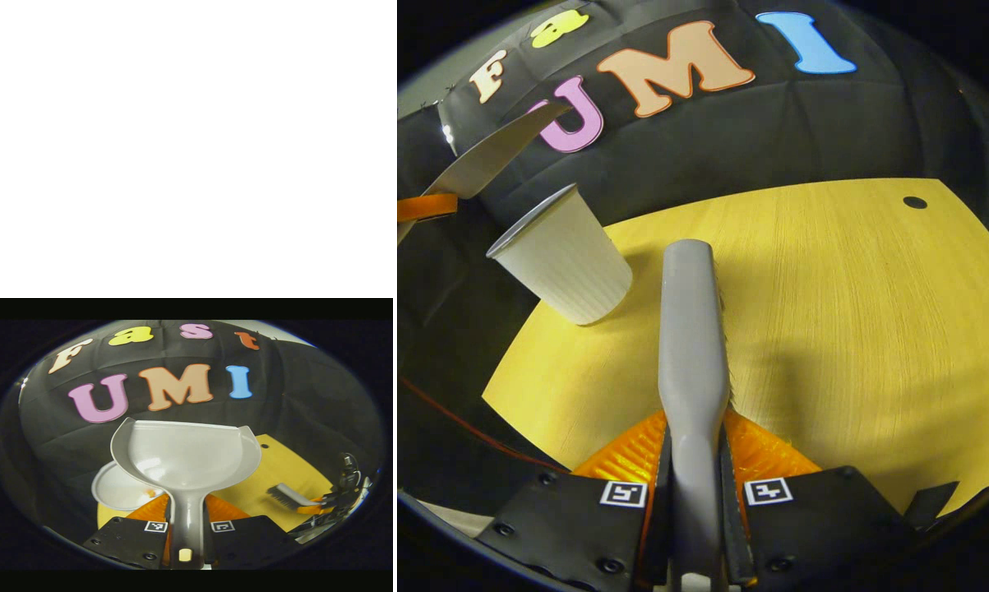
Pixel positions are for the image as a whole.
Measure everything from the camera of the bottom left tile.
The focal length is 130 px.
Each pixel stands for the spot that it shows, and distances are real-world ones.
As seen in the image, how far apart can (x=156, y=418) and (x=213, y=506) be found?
1.929ft

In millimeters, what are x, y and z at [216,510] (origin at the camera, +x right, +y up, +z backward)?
(18, -64, -98)

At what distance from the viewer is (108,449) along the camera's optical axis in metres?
0.591

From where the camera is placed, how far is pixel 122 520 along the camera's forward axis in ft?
0.207

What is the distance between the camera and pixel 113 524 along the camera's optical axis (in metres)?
0.057

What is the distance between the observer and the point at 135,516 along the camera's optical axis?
7.9cm

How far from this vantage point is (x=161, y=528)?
6.4 centimetres

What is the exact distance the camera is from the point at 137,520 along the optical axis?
6.8 cm

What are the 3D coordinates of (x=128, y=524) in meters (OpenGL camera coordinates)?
(-0.044, -0.060, -0.061)

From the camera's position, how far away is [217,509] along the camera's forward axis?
0.325 ft

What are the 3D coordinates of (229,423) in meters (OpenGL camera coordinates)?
(0.192, 0.140, -0.705)

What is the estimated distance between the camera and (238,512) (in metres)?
0.092

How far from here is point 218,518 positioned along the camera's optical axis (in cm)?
8.6

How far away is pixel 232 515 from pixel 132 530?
3.03 inches
